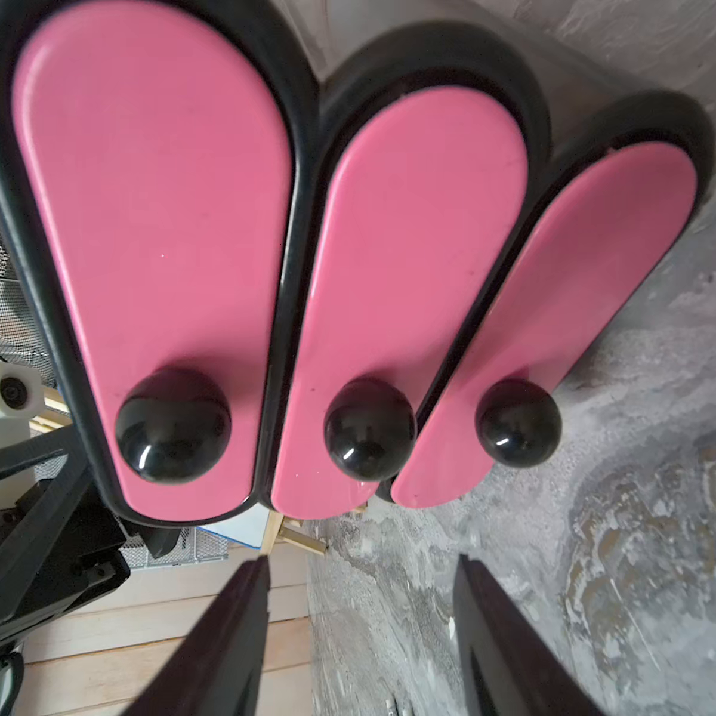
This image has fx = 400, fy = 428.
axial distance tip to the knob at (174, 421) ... 0.02 m
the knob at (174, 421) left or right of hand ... left
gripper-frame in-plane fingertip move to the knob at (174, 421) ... left by 0.05 m / up by 0.03 m
